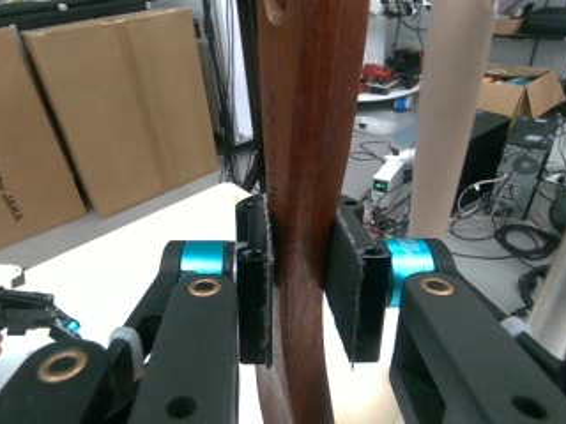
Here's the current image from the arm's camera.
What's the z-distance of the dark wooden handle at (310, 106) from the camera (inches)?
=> 2.9 inches
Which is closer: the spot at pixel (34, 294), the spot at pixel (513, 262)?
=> The spot at pixel (34, 294)
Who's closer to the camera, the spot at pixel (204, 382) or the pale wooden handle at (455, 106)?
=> The spot at pixel (204, 382)
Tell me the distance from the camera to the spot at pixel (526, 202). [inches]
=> 62.7 inches
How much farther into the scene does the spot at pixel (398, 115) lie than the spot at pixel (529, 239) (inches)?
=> 47.3 inches
